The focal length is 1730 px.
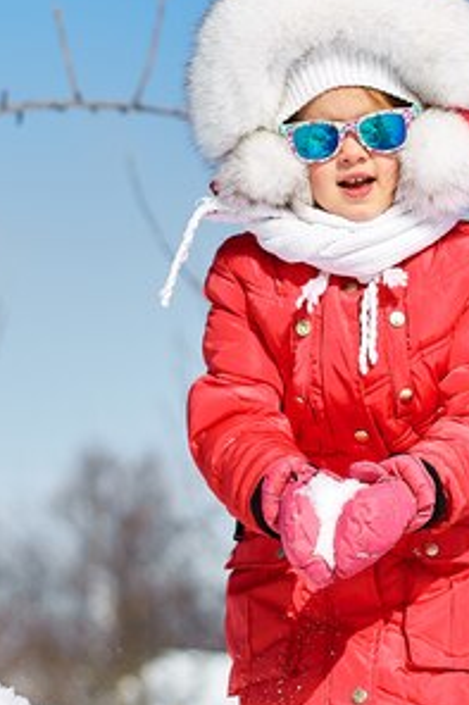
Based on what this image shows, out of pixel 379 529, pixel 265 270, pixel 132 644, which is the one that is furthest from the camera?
pixel 132 644

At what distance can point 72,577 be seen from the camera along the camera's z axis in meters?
26.6

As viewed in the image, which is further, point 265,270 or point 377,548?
point 265,270

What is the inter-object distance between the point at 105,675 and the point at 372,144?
1105 cm

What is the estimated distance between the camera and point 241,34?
8.98 feet

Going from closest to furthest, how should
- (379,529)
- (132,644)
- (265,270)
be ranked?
1. (379,529)
2. (265,270)
3. (132,644)

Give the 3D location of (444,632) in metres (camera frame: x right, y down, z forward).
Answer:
(0.31, 0.42, 2.60)

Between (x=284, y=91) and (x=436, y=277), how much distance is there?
1.29 feet

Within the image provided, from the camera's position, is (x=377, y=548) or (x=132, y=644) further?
(x=132, y=644)

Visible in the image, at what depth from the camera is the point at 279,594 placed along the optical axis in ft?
8.78

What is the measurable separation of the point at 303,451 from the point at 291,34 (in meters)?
0.65

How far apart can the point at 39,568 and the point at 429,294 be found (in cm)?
2375

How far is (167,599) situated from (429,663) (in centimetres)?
2318

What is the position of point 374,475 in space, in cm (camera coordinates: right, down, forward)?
(19, 17, 238)

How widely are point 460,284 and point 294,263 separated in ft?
0.89

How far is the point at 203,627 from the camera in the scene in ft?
80.7

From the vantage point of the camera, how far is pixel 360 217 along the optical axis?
268 centimetres

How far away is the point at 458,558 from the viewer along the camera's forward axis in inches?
103

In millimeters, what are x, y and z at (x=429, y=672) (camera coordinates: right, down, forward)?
(290, 474, 2585)

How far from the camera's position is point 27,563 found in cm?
2558

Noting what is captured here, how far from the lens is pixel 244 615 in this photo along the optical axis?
272cm

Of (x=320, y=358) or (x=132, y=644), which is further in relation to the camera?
(x=132, y=644)

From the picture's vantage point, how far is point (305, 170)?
106 inches
